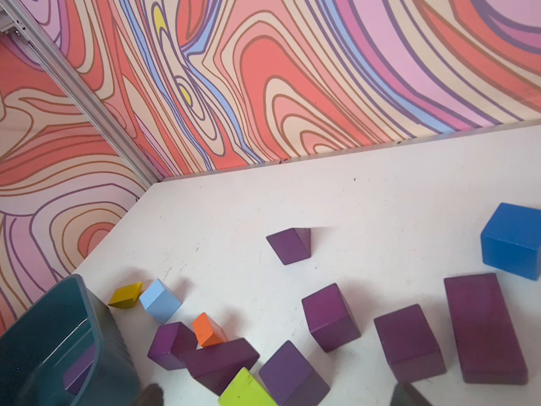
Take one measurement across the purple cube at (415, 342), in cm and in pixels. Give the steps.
True size ≈ 2.9 cm
Edges: (385, 354), (434, 336)
Size in the image = √((434 − 385)² + (354 − 336)²) = 52 px
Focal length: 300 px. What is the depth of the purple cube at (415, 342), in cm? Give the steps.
Depth = focal length × true size / size in the image = 300 × 2.9 / 52 = 16.7 cm
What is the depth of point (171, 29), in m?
0.445
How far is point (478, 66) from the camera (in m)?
0.296
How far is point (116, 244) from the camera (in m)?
0.581
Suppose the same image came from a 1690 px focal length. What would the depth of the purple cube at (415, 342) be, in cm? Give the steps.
Depth = focal length × true size / size in the image = 1690 × 2.9 / 52 = 94.2 cm
